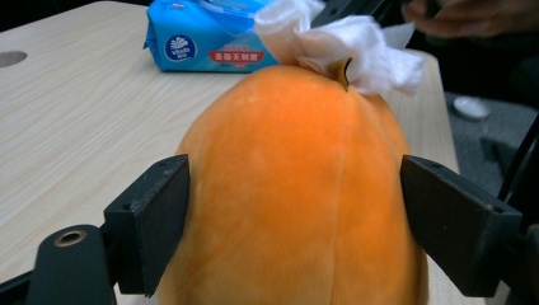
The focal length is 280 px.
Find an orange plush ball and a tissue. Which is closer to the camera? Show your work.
Orange plush ball: pixel (298, 238), depth ≈ 7.0 cm
Tissue: pixel (384, 69), depth ≈ 10.9 cm
Compare the depths: 7.0 < 10.9
Answer: orange plush ball
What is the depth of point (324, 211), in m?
0.072
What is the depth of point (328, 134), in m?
0.078
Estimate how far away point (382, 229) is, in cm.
7.6
